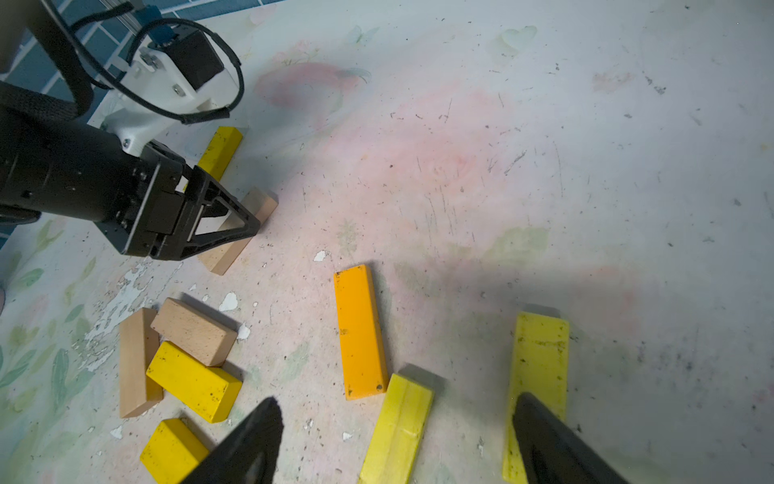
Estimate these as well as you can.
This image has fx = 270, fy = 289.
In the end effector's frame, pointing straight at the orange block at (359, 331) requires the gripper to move down.
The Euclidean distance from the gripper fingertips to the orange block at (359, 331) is 4.3 inches.
